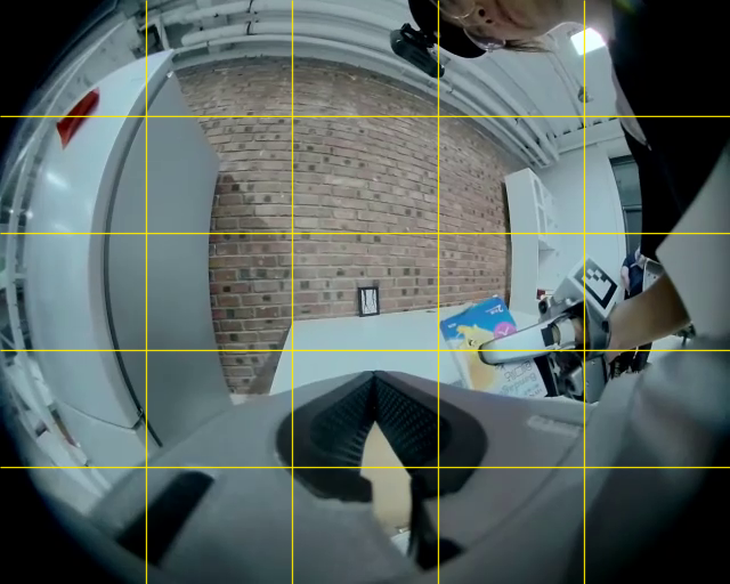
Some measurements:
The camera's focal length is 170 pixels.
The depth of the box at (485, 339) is 170 millimetres.
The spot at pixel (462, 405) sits 60 millimetres from the camera.
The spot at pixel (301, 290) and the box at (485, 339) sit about 766 millimetres from each other.
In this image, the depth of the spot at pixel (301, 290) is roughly 789 millimetres.
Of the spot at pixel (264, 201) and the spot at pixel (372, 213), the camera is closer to the spot at pixel (264, 201).
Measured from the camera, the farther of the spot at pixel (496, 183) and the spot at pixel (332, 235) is the spot at pixel (496, 183).
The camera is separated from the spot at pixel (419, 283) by 1017 millimetres.
